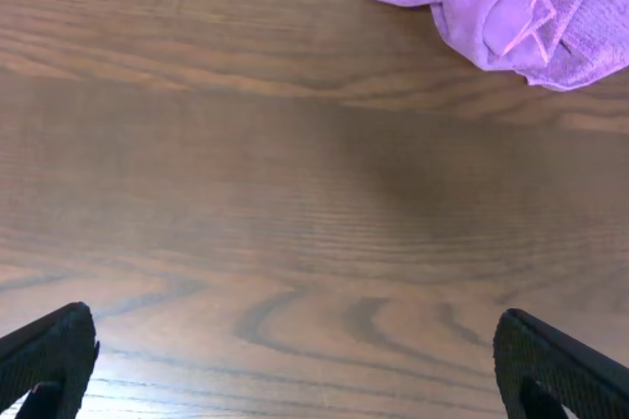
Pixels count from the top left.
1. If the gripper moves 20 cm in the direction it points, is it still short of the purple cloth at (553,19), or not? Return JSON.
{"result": true}
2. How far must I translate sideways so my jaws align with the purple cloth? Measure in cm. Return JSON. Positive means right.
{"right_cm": 25.5}
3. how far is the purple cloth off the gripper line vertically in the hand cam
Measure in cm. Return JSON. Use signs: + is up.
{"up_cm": 5.5}
